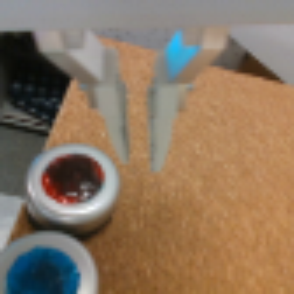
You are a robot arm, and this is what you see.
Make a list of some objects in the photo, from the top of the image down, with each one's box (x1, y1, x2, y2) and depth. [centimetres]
silver jar with red contents: [28, 144, 119, 234], 26.0 cm
jar with blue contents: [0, 231, 98, 294], 22.4 cm

